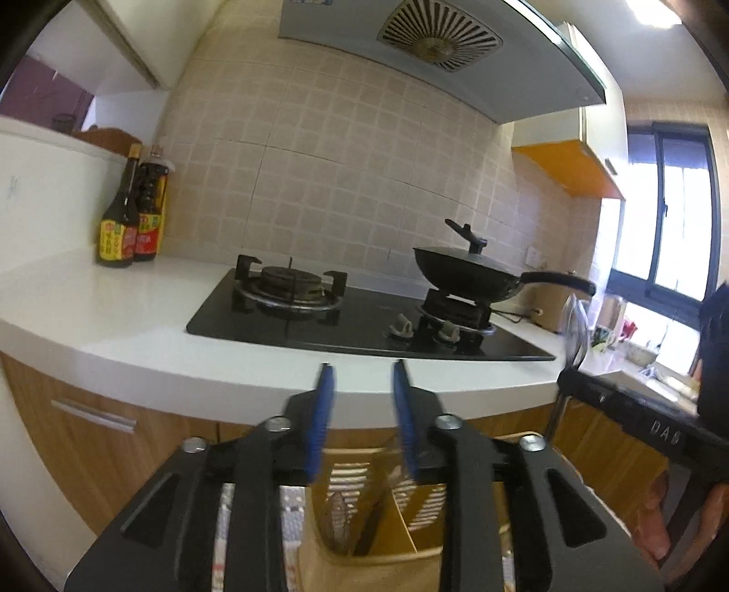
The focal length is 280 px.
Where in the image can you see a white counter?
(114, 319)

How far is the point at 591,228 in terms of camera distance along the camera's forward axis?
1017mm

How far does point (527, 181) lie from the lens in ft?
3.256

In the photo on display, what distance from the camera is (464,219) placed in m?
0.947

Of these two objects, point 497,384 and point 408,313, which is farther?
point 408,313

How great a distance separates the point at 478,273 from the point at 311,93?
2.319 ft

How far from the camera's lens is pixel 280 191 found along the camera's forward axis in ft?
2.421

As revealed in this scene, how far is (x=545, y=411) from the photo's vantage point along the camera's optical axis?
1.545 feet

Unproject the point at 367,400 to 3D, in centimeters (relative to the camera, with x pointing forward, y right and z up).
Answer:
(28.0, 0.3, -10.3)

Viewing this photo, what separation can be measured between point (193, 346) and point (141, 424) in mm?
119

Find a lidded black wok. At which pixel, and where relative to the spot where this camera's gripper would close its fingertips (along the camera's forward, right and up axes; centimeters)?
(474, 273), offset (43.8, 23.7, 9.5)

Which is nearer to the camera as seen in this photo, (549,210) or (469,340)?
(469,340)

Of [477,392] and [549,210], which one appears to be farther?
[549,210]

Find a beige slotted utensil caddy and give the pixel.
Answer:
[387, 524]

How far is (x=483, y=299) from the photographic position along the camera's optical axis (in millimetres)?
623

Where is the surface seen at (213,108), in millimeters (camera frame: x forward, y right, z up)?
(590, -443, 571)

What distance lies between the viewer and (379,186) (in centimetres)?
82.2

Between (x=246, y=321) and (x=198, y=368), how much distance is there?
0.139m

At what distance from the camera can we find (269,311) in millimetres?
428

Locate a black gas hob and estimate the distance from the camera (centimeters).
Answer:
(365,319), 51.4 centimeters

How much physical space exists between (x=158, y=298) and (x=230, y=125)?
1.881ft
